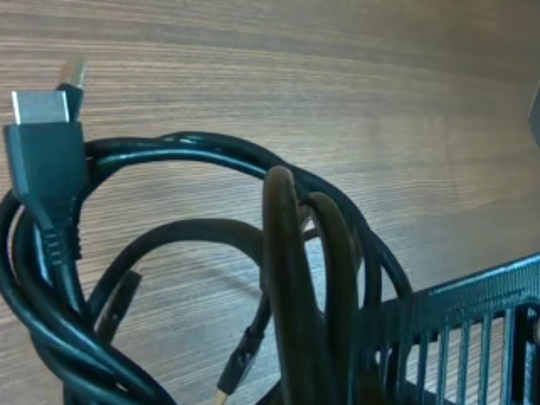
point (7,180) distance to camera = 30.8 centimetres
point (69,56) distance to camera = 33.6 centimetres
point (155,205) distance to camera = 35.2 centimetres
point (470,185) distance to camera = 54.5 centimetres
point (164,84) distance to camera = 36.8 centimetres
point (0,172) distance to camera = 30.6 centimetres
